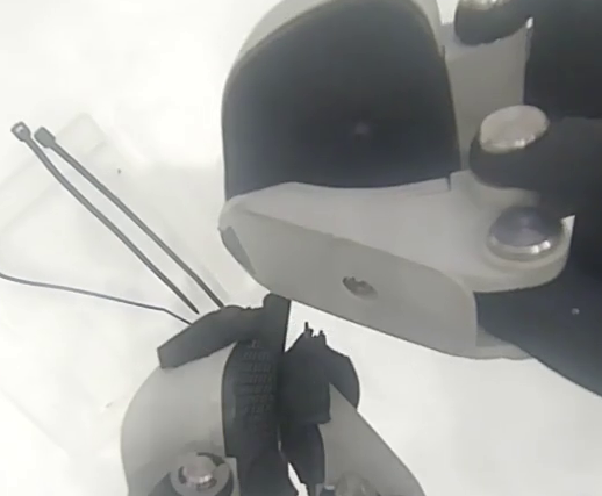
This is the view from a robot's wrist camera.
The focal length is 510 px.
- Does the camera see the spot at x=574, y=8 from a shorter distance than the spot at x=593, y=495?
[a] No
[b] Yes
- b
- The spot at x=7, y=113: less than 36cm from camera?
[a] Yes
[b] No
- a
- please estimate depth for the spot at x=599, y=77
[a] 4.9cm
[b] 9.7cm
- b
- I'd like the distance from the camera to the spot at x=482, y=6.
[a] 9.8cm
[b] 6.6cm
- a
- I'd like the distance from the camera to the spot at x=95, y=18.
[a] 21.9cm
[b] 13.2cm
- a
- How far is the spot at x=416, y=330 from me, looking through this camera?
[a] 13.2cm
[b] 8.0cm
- b
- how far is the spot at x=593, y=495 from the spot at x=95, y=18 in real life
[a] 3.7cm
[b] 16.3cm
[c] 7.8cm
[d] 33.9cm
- d
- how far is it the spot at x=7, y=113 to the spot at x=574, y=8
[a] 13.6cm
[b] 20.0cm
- b
